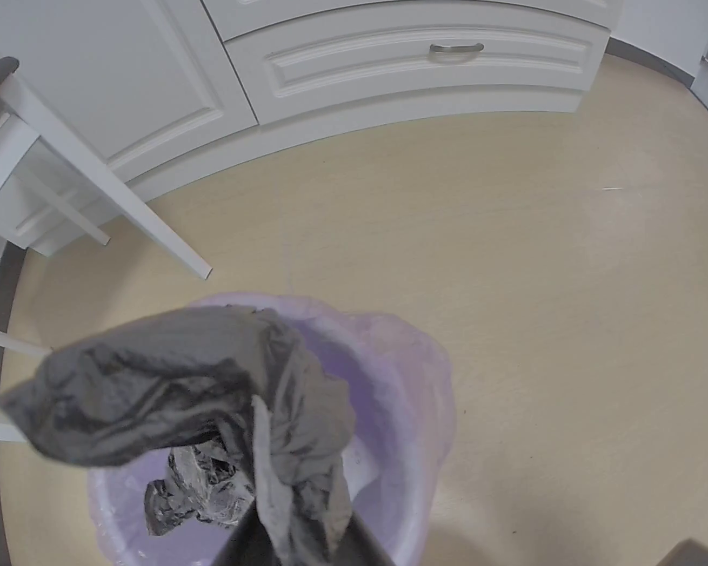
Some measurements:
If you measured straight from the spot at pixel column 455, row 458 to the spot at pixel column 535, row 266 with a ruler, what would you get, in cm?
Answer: 32.1 centimetres
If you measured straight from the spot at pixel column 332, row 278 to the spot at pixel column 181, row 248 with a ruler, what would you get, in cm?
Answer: 24.8 centimetres
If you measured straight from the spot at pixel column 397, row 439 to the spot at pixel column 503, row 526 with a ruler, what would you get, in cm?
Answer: 32.9 centimetres
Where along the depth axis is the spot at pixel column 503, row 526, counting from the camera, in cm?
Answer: 27.3 centimetres
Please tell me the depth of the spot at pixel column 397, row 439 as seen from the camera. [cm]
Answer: 13.3 centimetres
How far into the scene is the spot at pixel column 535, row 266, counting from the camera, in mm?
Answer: 436 millimetres
